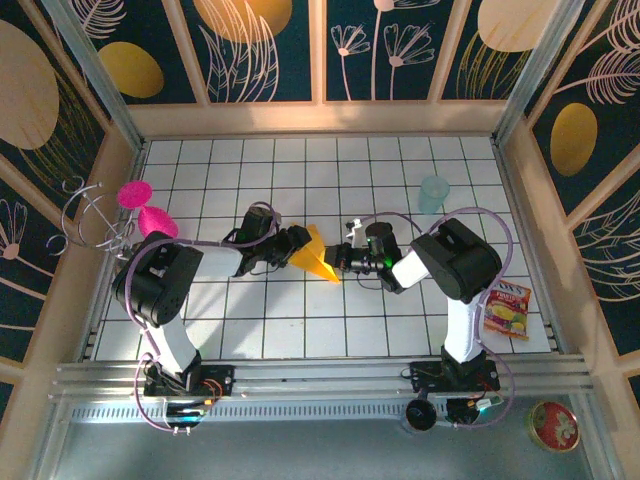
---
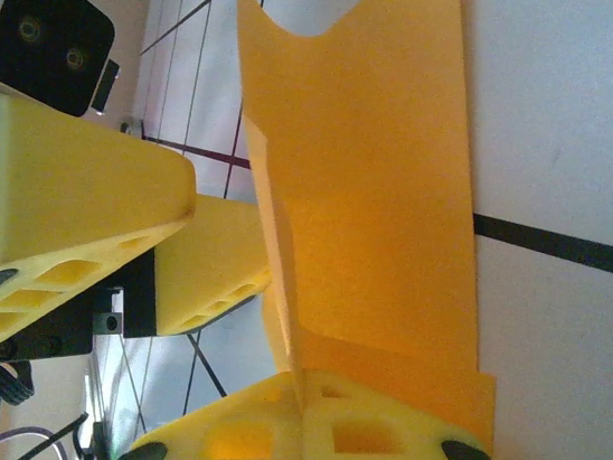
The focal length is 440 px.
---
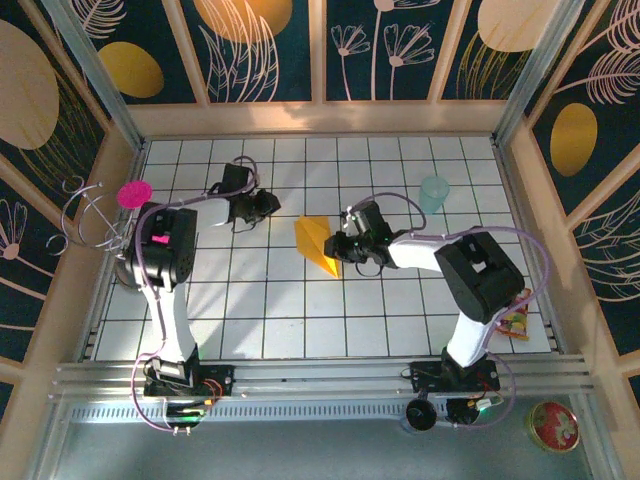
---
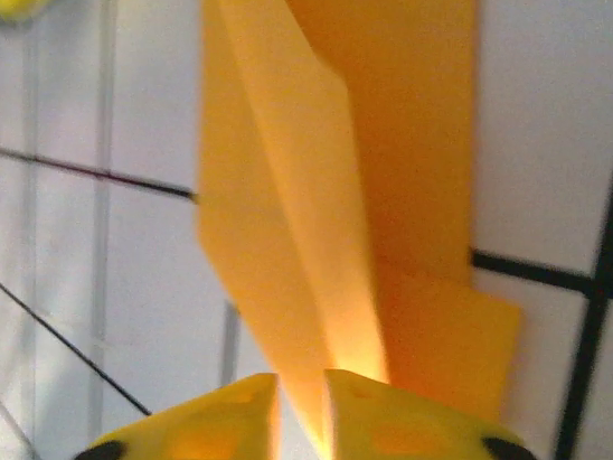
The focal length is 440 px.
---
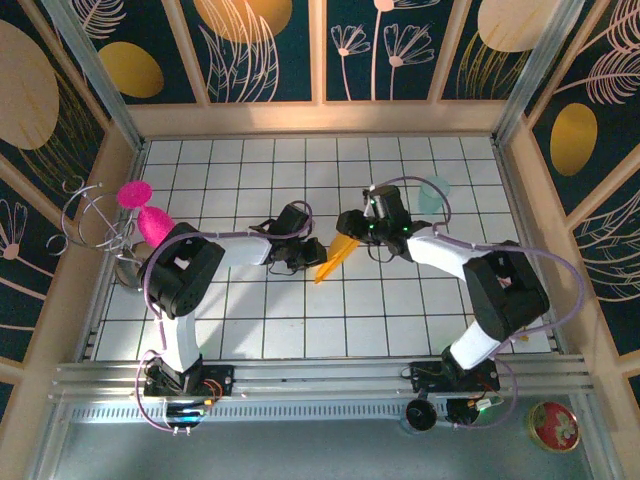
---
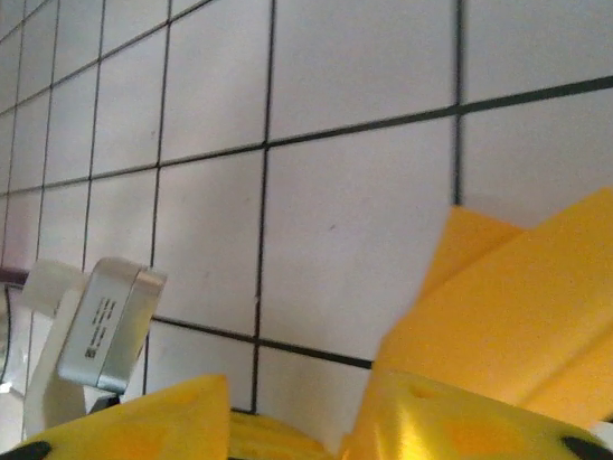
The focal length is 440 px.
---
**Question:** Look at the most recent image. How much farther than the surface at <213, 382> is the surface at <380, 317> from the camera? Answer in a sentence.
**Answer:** I'd say 9.7 cm.

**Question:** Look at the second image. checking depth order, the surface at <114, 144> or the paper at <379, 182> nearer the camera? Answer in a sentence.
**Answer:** Pretty sure it's the surface at <114, 144>.

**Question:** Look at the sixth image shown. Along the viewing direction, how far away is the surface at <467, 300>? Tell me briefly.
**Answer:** Somewhere near 15.8 cm.

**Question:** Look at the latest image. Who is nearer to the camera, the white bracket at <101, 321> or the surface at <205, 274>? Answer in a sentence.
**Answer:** The closer one is the white bracket at <101, 321>.

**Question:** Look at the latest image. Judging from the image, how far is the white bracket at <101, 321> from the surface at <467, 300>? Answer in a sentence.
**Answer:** My estimate is 12.5 cm.

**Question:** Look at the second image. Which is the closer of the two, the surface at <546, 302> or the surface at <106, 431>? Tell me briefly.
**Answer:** Looks like the surface at <546, 302>.

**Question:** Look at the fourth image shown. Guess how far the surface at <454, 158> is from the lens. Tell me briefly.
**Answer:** 9.9 cm or so.

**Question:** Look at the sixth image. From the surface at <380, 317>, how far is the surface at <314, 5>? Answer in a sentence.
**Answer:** It comes to 15.2 cm.

